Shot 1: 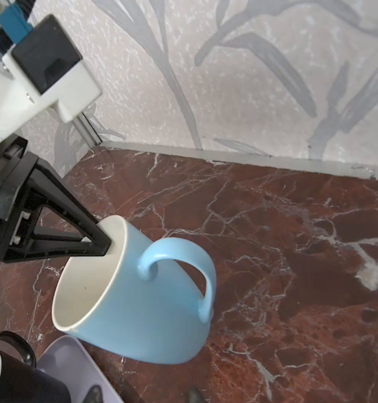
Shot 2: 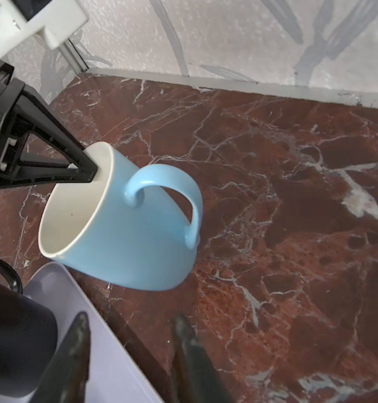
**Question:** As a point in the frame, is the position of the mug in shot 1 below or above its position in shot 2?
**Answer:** below

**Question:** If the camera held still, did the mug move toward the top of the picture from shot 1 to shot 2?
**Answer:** yes

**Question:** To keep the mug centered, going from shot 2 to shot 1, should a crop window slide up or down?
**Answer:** down

